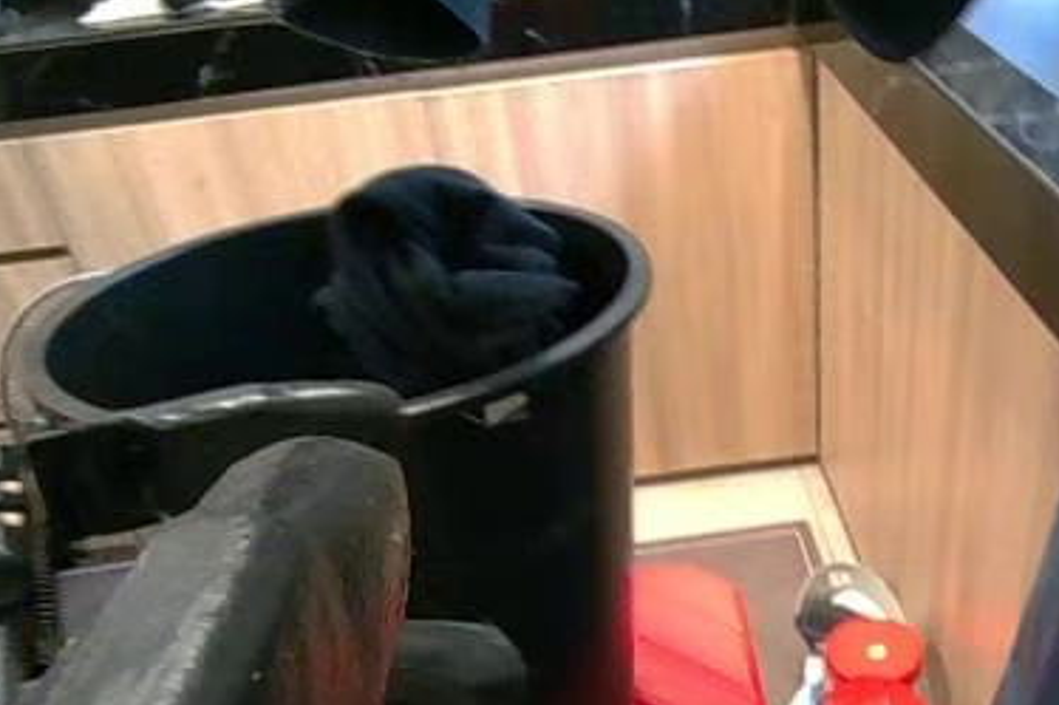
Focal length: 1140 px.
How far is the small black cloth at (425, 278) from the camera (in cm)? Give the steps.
True size ≈ 12.1 cm
Endpoints: (323, 316), (554, 231)
Size in pixels = √((554 − 323)² + (316 − 231)²) = 246 px
Depth = focal length × true size / size in pixels = 1140 × 12.1 / 246 = 56.1 cm
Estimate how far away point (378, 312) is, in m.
0.551
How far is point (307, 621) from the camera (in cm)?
7.0
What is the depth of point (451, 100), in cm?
119.0
